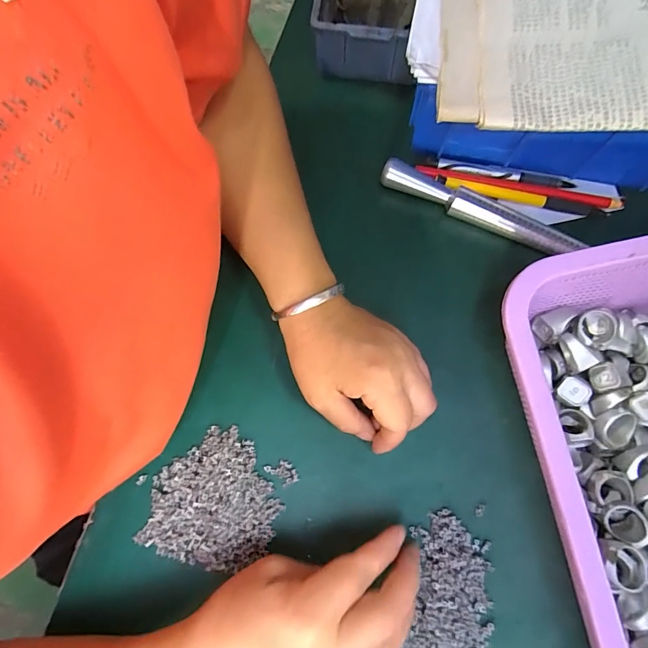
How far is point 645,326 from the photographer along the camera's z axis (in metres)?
0.274

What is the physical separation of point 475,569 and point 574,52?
0.336m

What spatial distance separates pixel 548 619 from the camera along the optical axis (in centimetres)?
26.2

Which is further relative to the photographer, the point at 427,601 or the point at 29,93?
the point at 427,601

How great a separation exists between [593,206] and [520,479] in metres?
0.222

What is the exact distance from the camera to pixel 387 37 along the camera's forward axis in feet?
0.986

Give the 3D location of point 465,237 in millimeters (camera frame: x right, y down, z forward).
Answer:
(118, -72, 325)

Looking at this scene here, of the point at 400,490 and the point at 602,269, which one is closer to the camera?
the point at 602,269

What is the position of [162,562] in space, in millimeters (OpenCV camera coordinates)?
(-112, 166, 272)

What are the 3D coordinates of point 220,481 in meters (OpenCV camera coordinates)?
(-0.072, 0.110, 0.272)

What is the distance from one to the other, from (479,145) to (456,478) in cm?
26.4

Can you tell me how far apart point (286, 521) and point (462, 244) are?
10.10 inches

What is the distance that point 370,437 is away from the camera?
281 millimetres

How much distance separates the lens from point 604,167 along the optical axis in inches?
11.85

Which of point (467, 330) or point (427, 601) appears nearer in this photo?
point (427, 601)

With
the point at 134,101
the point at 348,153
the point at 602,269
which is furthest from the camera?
the point at 348,153

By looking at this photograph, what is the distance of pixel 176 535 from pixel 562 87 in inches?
14.95

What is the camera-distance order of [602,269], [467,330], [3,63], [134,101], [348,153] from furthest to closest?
[348,153]
[467,330]
[602,269]
[134,101]
[3,63]

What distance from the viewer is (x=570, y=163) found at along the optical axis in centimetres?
30.3

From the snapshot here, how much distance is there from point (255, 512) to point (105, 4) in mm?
280

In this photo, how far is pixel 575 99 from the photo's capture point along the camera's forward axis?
0.748ft

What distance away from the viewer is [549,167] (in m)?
0.313

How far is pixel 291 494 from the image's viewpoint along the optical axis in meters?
0.281
